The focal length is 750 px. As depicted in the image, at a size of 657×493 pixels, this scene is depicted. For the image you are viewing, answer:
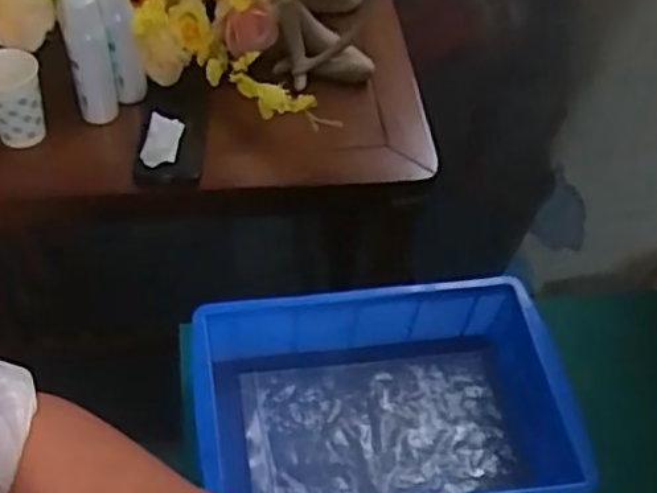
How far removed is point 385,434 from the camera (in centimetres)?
64.8

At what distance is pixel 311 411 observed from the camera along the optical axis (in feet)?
2.145

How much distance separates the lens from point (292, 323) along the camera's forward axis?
65.9 cm

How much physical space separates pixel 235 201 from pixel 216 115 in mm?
122

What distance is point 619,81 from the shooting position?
1022 mm

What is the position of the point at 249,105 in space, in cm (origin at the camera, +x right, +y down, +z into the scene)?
(-9.8, -16.7, 92.6)

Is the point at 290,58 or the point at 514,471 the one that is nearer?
the point at 514,471

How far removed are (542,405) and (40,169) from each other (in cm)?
62.3

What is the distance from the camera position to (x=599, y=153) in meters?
1.067

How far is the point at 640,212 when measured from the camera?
0.995 meters

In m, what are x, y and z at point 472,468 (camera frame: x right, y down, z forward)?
(0.122, 0.190, 0.634)

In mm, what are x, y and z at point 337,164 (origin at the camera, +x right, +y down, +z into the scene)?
(8, -92, 889)

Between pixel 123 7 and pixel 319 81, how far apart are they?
10.06 inches

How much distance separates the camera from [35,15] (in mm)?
887

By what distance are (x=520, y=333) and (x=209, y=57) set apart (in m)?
0.524

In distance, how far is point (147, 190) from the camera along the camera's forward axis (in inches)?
33.40

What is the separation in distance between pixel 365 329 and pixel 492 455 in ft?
0.513

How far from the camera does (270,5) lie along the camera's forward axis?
0.926 m

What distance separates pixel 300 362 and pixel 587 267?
54.5cm
